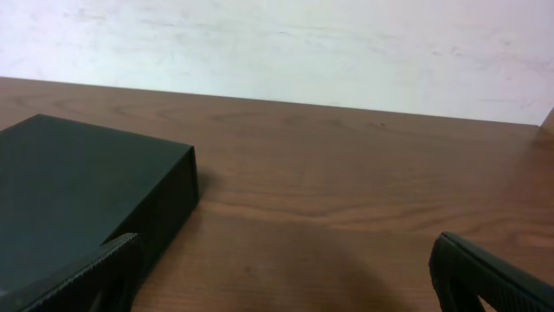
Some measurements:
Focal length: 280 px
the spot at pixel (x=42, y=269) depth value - 17.2 centimetres
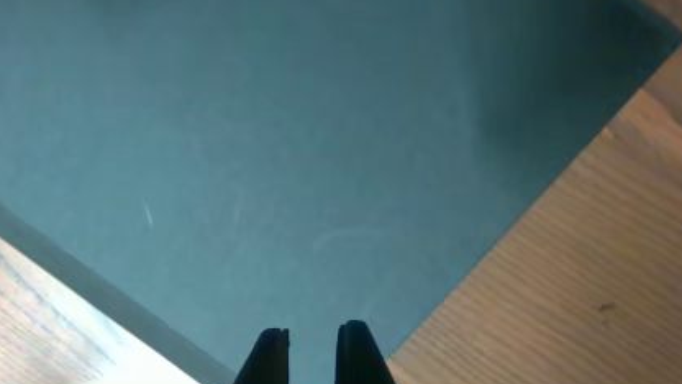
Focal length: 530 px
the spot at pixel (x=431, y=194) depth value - 17.6 centimetres
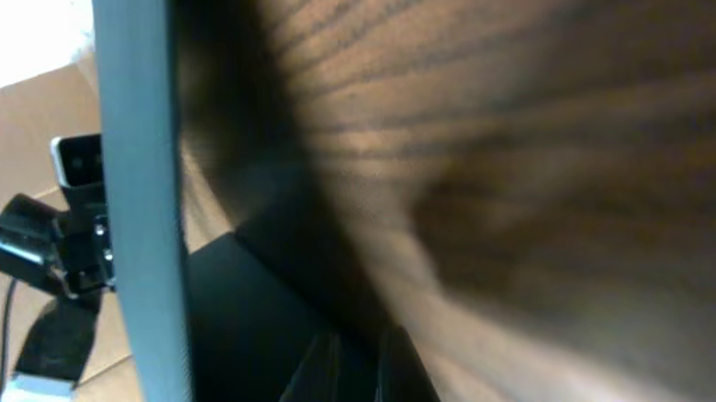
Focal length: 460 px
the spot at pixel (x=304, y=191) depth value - 13.7 centimetres
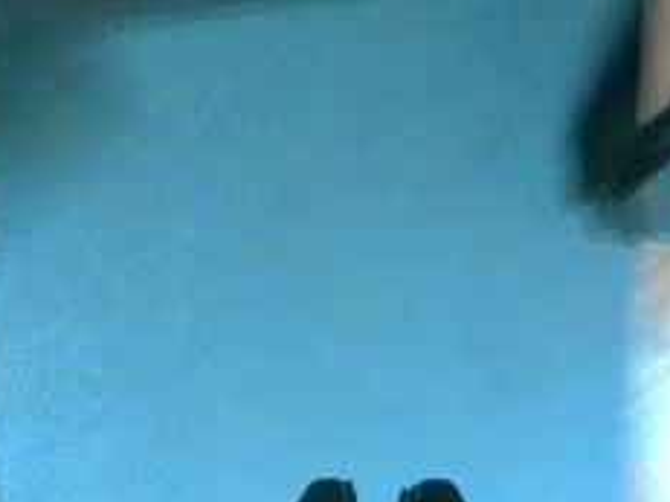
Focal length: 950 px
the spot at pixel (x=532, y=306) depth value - 23.8 centimetres
